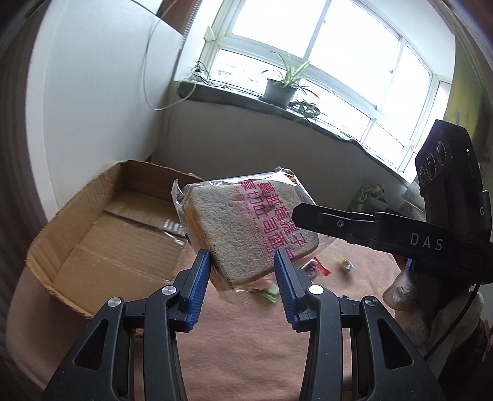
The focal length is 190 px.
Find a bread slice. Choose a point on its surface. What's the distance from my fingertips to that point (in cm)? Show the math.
Where the fingertips would meet: at (242, 254), depth ≈ 13.1 cm
Bread slice: at (223, 221), depth ≈ 12.9 cm
Ahead = object depth - fingertip depth = 12.9 - 13.1 = -0.2 cm
Right of the fingertips ≈ -1.3 cm
Down from the fingertips ≈ -2.3 cm
Straight-line distance = √(ahead² + right² + down²) = √((-0.2)² + (-1.3)² + (-2.3)²) = 2.6 cm
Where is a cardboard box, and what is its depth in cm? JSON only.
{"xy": [107, 245], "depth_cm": 21.4}
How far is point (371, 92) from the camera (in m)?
1.286
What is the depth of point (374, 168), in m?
0.895
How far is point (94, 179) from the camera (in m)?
0.223
